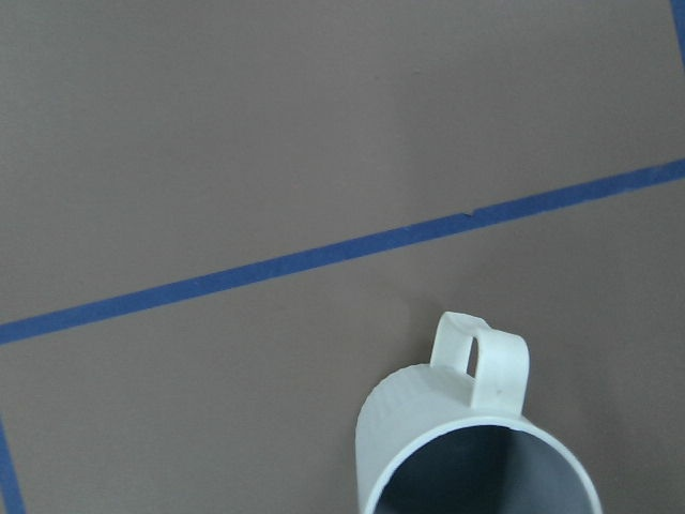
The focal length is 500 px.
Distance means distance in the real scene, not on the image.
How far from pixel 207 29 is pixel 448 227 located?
161mm

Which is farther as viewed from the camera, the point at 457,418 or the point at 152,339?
the point at 152,339

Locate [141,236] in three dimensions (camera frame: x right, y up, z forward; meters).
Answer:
(-0.104, 0.012, 0.257)

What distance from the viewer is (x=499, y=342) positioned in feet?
0.620

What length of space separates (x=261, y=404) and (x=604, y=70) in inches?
9.82

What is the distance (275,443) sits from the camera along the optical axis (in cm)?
26.1

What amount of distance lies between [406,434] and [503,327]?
0.330 feet

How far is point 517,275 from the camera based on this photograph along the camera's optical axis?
26.1 cm

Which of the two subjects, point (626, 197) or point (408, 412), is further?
point (626, 197)

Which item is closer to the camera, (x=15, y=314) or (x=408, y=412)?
(x=408, y=412)

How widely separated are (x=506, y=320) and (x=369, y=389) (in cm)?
8.0

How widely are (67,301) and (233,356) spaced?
9.0 cm

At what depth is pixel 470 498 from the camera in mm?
250

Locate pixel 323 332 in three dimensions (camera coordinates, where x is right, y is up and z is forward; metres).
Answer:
(-0.010, -0.038, 0.260)

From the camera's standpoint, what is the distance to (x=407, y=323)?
10.27 inches

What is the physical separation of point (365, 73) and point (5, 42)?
185 mm

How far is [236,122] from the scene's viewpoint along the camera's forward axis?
10.09 inches

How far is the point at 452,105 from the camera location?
0.258m

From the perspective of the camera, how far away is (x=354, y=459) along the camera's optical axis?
262mm

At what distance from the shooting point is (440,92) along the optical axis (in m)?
0.258

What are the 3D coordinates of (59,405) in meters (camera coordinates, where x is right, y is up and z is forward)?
(-0.148, -0.076, 0.259)
